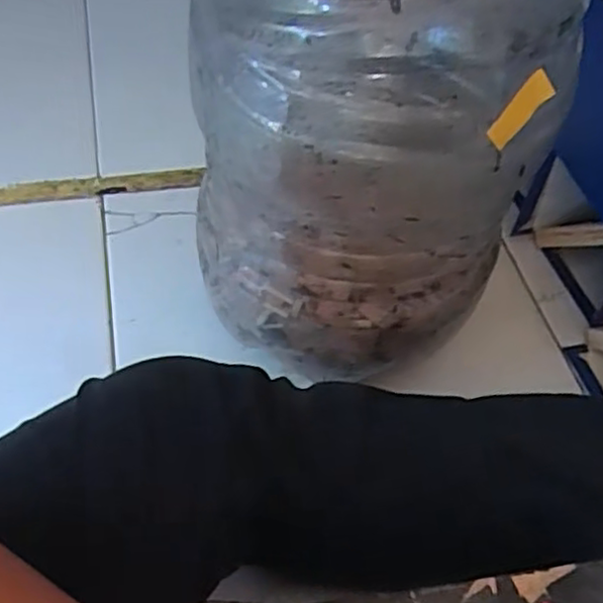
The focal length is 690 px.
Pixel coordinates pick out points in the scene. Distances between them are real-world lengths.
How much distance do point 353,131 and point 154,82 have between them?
0.803 meters

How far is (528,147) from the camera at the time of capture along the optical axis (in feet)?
1.368

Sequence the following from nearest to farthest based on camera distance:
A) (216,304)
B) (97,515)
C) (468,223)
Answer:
(97,515) < (468,223) < (216,304)

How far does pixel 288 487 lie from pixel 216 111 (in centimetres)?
21.7

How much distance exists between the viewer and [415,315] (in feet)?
1.670

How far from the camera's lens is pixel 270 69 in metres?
0.375

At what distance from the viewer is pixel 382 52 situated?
0.359m

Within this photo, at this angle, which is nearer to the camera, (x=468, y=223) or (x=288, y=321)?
(x=468, y=223)

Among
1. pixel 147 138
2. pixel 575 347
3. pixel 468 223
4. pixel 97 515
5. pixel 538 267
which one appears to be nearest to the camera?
pixel 97 515

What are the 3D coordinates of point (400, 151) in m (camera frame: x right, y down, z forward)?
(0.053, -0.082, 0.387)

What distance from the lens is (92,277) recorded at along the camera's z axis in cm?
65.7

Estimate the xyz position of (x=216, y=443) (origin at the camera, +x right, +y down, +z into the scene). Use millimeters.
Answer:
(-46, 76, 363)

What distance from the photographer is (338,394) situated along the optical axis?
1.518 feet

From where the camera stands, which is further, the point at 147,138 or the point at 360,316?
the point at 147,138

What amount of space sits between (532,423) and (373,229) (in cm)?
19.2

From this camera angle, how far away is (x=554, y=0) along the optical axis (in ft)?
1.207

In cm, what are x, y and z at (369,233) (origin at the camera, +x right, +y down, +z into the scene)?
(4.0, -4.1, 43.1)

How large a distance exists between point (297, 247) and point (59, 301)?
28.8cm

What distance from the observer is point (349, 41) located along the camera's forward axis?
0.358 metres

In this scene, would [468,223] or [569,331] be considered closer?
[468,223]

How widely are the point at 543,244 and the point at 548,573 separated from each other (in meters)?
0.463

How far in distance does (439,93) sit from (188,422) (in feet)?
0.717

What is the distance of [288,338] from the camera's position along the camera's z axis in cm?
52.2
